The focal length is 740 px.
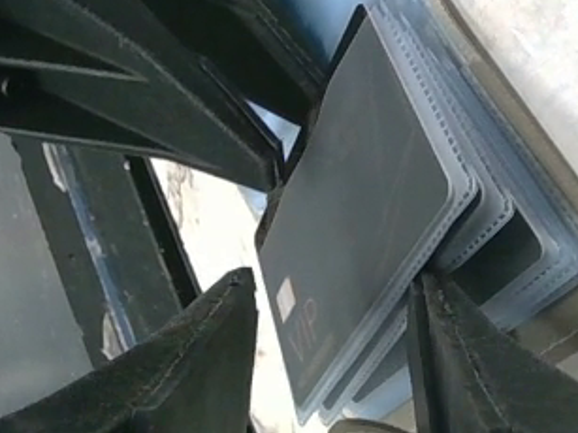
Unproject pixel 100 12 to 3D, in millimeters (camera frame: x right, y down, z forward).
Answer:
(-38, -41, 152)

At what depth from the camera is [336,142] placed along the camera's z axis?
0.541ft

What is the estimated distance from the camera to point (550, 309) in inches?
5.63

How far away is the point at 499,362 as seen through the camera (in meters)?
0.093

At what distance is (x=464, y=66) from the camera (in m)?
0.148

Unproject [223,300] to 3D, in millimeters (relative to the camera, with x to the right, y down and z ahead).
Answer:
(-11, 14, 126)

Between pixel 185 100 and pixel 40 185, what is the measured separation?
0.263 m

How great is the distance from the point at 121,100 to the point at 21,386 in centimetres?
43.3

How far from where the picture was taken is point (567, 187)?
0.137m

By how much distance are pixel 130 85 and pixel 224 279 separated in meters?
0.056

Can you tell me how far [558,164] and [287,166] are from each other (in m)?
0.071

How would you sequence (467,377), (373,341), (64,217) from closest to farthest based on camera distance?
(467,377), (373,341), (64,217)

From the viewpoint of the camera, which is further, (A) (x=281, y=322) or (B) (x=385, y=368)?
(A) (x=281, y=322)

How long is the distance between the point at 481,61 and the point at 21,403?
507 millimetres

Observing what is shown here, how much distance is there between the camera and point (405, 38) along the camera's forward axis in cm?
14.7

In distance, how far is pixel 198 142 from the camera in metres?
0.172

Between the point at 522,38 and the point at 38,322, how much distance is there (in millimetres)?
402

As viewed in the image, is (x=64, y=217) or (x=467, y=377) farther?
(x=64, y=217)

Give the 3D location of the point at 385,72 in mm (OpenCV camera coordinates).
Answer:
(19, -29, 147)

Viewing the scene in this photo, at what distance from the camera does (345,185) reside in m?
0.160

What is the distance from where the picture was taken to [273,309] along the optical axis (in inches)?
7.40

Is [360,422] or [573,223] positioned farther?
[360,422]

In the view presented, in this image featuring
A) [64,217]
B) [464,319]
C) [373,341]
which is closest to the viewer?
[464,319]
